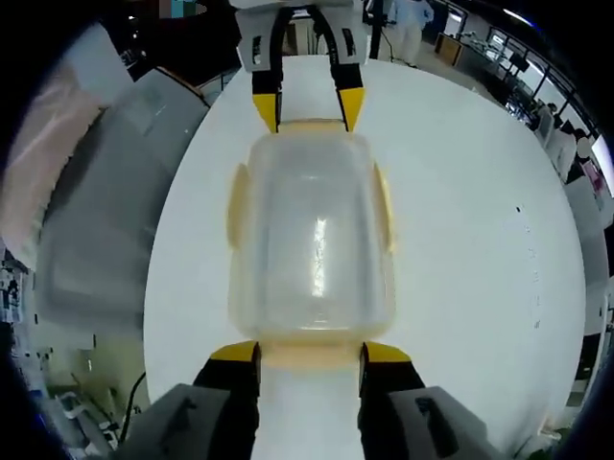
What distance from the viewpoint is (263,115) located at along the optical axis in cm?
15.2

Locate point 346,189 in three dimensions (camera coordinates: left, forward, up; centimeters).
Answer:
(-4.4, 22.1, 6.4)

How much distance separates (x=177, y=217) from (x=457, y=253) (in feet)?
1.17

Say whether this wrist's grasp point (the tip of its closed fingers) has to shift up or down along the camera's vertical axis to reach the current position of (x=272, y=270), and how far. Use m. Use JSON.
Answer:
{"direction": "up", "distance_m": 0.031}

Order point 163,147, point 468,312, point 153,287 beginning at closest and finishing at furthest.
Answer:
1. point 468,312
2. point 153,287
3. point 163,147

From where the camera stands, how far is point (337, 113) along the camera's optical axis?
27.2 cm

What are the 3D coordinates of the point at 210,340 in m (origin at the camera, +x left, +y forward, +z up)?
(0.103, 0.179, -0.101)

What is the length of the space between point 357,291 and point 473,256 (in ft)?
0.54

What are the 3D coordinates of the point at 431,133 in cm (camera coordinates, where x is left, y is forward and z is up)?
(-20.9, 25.9, 19.0)

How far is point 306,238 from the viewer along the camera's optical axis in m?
0.20

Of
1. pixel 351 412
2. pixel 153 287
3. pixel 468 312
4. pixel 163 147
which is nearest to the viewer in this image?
pixel 351 412

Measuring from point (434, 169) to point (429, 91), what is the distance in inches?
11.68

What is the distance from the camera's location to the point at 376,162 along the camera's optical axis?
0.24m

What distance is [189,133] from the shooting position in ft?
1.00

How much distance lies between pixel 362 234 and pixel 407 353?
13.4cm

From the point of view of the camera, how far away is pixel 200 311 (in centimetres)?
18.9

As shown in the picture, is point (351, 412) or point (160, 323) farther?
point (160, 323)

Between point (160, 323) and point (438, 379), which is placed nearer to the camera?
point (438, 379)

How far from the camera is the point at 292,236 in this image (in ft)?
0.66

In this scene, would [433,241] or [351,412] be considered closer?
[351,412]

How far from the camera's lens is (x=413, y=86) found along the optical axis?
31.7 cm

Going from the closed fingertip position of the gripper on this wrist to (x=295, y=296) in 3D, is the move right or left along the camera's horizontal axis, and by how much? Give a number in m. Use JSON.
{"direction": "left", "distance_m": 0.023}

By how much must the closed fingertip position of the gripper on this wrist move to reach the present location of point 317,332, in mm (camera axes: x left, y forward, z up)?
(3, 43, -23)

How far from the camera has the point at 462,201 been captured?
0.22 meters

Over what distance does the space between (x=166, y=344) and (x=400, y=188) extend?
344 mm

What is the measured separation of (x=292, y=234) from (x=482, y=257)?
244mm

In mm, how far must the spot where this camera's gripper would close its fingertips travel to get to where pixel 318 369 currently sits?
76
